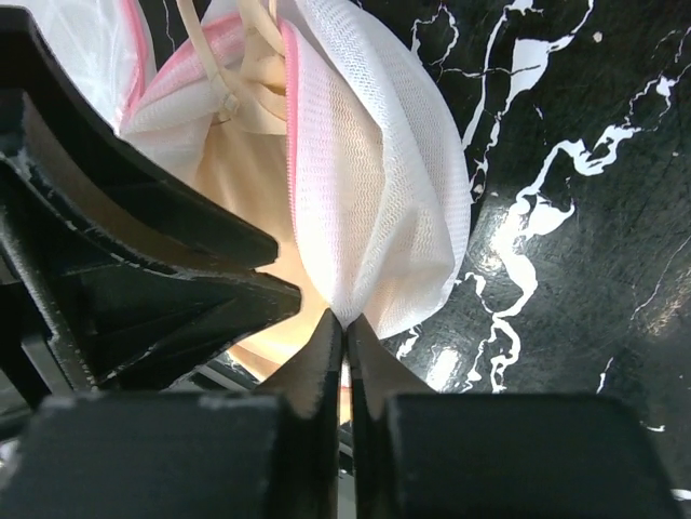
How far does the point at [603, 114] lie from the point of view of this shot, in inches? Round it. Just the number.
6

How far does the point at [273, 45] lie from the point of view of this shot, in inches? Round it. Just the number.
6

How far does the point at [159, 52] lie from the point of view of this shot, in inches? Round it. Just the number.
9

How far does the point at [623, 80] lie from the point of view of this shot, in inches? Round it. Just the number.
6

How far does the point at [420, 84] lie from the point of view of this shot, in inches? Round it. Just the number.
6

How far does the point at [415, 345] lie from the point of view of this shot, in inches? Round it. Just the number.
9

